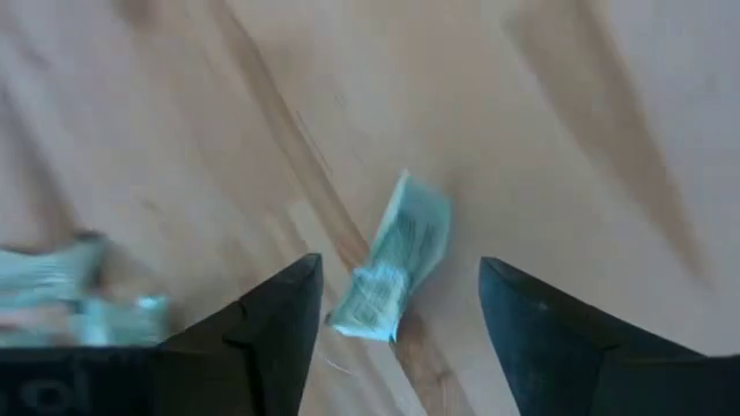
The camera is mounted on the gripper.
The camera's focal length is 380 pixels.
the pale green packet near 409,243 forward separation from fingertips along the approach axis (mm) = 24
